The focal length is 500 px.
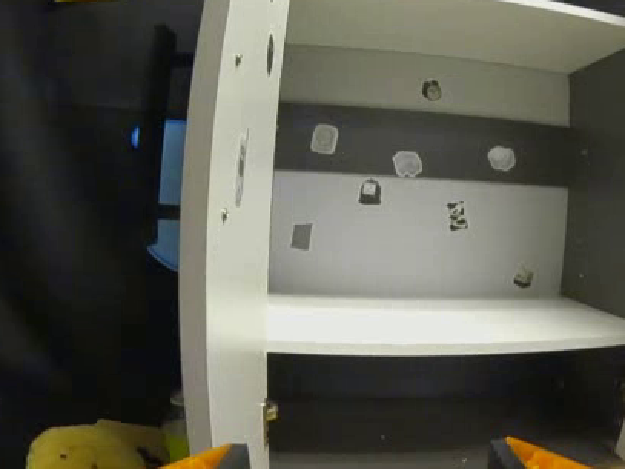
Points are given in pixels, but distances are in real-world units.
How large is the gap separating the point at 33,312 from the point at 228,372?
69.7 cm

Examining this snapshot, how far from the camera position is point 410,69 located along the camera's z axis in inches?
29.00

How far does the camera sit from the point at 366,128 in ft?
2.46

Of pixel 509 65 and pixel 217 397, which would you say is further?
pixel 509 65

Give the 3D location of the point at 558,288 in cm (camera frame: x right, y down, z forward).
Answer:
(40.4, 10.5, 73.5)

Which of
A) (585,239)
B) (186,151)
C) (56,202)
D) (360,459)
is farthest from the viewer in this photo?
(56,202)

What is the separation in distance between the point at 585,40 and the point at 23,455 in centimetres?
129.1

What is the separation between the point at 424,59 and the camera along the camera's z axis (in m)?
0.73

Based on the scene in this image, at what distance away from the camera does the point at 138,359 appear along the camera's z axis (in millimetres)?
830

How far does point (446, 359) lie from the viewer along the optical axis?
0.72 meters

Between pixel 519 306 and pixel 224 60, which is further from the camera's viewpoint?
pixel 519 306

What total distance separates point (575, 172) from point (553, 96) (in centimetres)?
15.7

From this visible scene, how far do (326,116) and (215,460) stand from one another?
2.226ft

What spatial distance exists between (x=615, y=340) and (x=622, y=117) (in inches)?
13.58

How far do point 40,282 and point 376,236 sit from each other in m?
0.61

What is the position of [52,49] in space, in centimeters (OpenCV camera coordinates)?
(-51.8, -39.6, 80.0)

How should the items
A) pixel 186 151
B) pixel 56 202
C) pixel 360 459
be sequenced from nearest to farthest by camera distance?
pixel 186 151 < pixel 360 459 < pixel 56 202

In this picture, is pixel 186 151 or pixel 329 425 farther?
pixel 329 425

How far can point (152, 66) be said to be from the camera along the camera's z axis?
0.83 m

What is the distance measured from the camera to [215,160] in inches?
9.45

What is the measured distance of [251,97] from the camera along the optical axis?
1.051 ft

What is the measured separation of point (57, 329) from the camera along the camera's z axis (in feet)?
2.64

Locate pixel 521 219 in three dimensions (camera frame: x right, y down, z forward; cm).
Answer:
(33.7, -2.7, 74.2)
